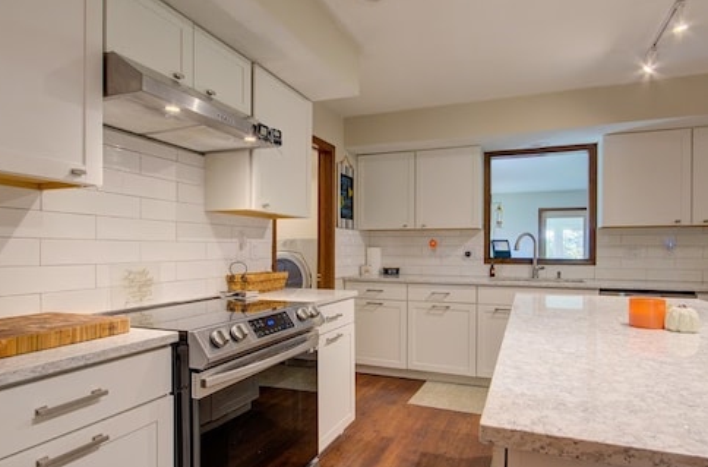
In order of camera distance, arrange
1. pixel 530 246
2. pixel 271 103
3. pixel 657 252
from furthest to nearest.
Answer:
pixel 530 246, pixel 657 252, pixel 271 103

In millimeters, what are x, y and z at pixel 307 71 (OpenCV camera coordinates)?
(-252, -905, 2405)

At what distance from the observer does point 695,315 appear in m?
1.40

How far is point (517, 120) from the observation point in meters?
3.48

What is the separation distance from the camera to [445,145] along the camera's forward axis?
3917mm

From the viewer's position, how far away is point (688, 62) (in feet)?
9.15

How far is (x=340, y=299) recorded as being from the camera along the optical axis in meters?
2.41

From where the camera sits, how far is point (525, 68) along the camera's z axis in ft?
9.77

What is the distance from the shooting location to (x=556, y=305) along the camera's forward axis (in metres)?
2.05

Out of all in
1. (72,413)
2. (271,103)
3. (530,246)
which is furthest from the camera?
(530,246)

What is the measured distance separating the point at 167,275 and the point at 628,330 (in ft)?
6.61

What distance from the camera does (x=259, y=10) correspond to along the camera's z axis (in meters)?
1.83

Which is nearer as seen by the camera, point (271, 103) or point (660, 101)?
point (271, 103)

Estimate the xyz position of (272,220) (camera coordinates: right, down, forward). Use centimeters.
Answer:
(-55, -8, 291)

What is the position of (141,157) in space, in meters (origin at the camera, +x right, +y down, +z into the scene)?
(-0.97, -0.35, 2.01)

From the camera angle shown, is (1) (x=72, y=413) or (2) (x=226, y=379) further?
(2) (x=226, y=379)

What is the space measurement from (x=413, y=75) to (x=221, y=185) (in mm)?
1704

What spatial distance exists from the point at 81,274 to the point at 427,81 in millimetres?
2626

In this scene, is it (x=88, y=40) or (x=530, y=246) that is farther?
(x=530, y=246)

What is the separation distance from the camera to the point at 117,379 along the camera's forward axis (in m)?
1.21

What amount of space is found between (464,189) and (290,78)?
6.71 feet

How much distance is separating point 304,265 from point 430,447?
5.46 feet

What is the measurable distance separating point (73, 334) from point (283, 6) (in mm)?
1579
